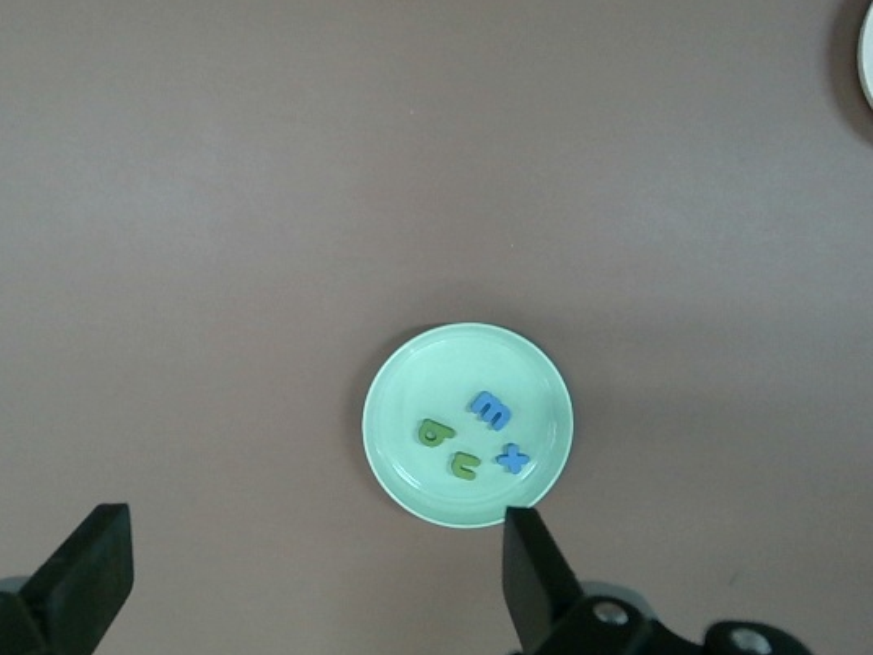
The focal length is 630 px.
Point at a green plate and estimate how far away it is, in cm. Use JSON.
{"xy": [416, 388], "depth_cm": 61.9}
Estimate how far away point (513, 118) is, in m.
0.602
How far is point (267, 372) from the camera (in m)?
0.624
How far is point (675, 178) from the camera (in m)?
0.606
